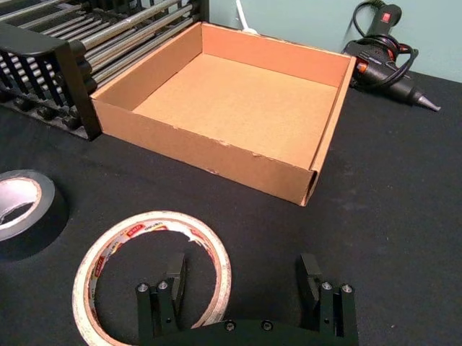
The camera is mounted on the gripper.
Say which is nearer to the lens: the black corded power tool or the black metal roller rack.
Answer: The black metal roller rack.
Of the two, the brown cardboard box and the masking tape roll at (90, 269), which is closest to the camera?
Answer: The masking tape roll.
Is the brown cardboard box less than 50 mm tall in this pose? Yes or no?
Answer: Yes.
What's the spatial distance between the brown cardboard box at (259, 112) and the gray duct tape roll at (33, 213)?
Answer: Roughly 215 mm.
